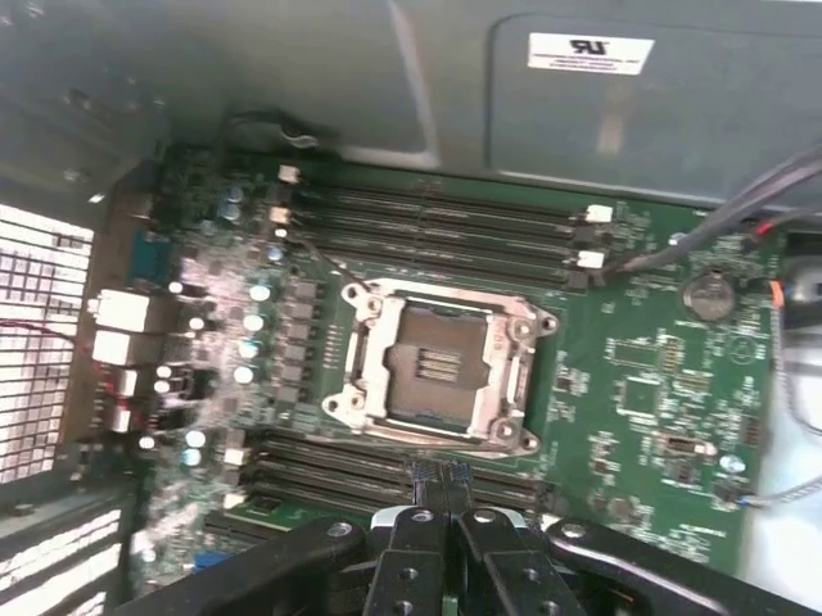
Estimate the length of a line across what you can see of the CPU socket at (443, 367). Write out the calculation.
Actual size ≈ 8.4 cm
Edge pixels: (349, 352), (526, 381)
Size in the image = sqrt((526 - 349)^2 + (381 - 352)^2) = 179 px
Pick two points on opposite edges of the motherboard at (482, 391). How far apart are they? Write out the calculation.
Actual size ≈ 29.9 cm
Edge pixels: (113, 365), (767, 412)
Size in the image = sqrt((767 - 113)^2 + (412 - 365)^2) = 656 px
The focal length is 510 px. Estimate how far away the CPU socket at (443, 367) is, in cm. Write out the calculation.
Distance from the camera = focal length * actual size / size in the image = 510 * 8.4 / 179 = 23.9 cm
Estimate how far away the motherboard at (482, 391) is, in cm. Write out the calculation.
Distance from the camera = focal length * actual size / size in the image = 510 * 29.9 / 656 = 23.2 cm
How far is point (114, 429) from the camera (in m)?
0.248
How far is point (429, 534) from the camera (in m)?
0.097
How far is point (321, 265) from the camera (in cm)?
25.2
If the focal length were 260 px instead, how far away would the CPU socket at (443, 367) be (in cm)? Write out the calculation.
Distance from the camera = focal length * actual size / size in the image = 260 * 8.4 / 179 = 12.2 cm
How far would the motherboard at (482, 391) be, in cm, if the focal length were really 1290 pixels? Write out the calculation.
Distance from the camera = focal length * actual size / size in the image = 1290 * 29.9 / 656 = 58.8 cm
